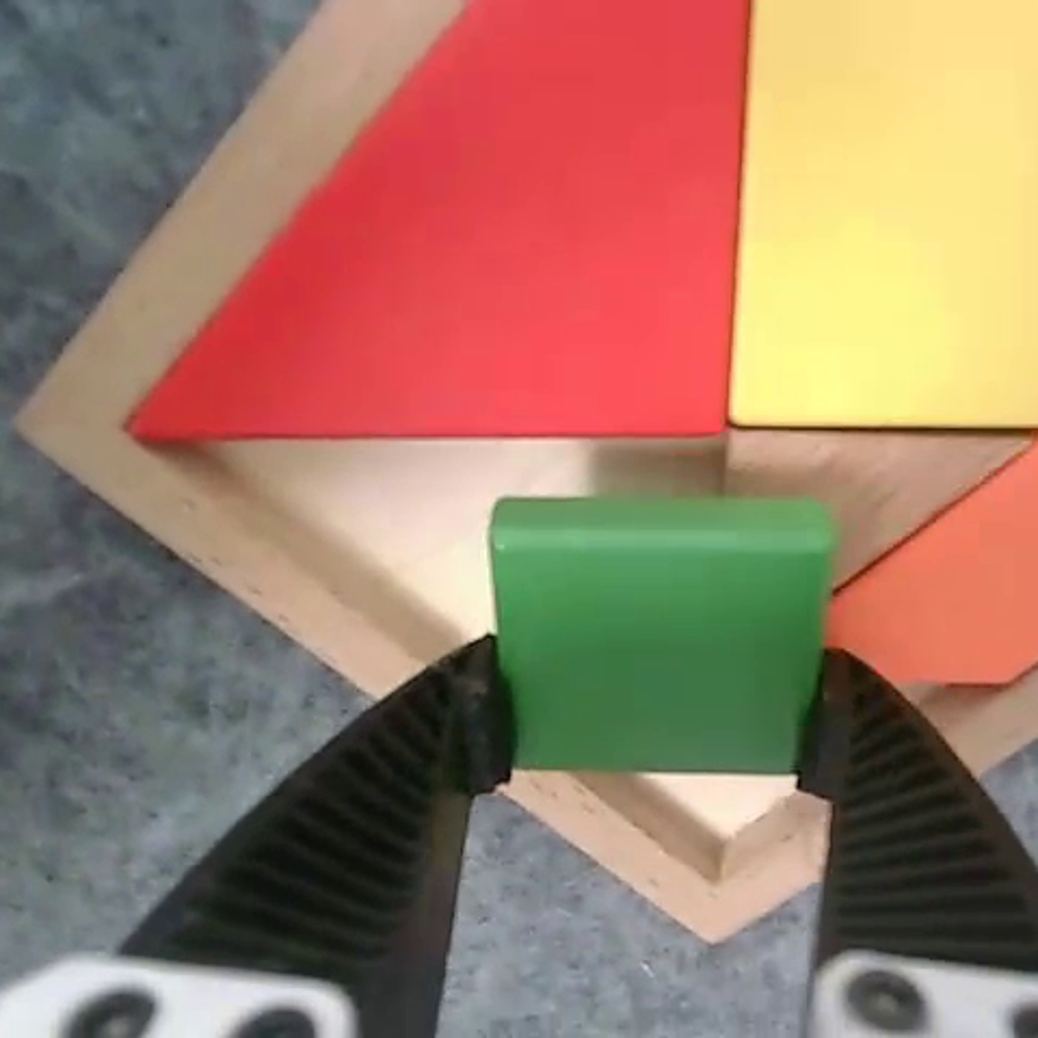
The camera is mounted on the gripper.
The direct distance between the red triangle at pixel 494,241 and the yellow triangle at pixel 946,217 works out to 1.8 in.
The real width of the green square is roughly 1.4 in.
The straight-line distance between the tray at pixel 221,241 and the green square at pixel 654,628 is 2.4 in.
